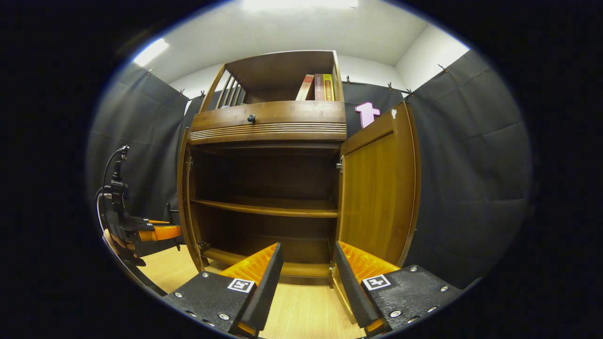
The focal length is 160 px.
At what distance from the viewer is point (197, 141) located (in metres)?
0.44

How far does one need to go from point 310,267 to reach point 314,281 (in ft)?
0.33

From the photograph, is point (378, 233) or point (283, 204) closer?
point (378, 233)

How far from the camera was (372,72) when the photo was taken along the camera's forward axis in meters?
1.02

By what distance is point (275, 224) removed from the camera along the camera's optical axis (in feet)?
2.67

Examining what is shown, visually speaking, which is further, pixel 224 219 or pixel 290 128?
pixel 224 219

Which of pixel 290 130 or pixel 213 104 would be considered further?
pixel 213 104

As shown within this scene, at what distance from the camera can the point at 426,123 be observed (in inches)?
29.28

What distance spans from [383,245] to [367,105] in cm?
108.0

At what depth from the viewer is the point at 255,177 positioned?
824 mm

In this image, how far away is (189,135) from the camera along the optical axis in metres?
0.44

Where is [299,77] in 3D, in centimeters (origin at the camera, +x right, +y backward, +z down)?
(-2.1, -74.5, -65.8)

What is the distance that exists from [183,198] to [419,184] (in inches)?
25.03

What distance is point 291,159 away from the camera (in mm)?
809

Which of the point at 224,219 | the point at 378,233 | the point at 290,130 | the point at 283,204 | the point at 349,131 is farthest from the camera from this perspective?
the point at 349,131

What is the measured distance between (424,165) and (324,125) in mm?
855

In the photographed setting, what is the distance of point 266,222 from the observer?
2.695ft

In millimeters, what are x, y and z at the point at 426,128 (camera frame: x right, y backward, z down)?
(864, -746, -351)

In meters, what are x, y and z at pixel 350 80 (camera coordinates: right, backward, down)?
(0.405, -1.018, -0.896)

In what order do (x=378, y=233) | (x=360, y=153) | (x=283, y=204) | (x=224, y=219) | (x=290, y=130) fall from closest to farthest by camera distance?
(x=378, y=233) → (x=360, y=153) → (x=290, y=130) → (x=283, y=204) → (x=224, y=219)

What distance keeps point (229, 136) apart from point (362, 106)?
3.051ft

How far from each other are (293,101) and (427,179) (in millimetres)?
964

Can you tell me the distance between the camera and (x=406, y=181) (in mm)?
142
